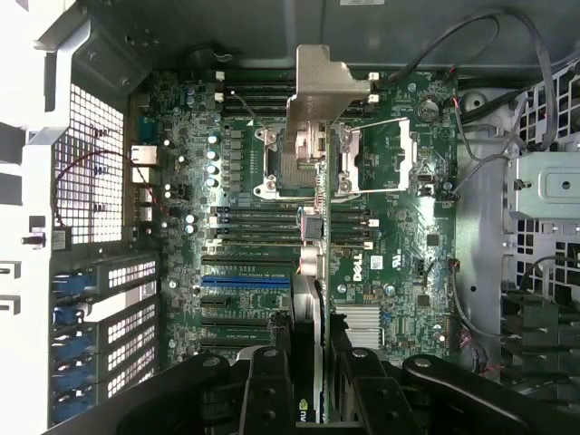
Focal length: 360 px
The CPU socket at (x=345, y=161) is at a depth of 0.335 meters.
The point at (x=279, y=358) is at a depth of 0.106 meters.
The point at (x=496, y=47) is at a depth of 0.294 meters.
The point at (x=24, y=376) is at a depth of 0.200 meters.
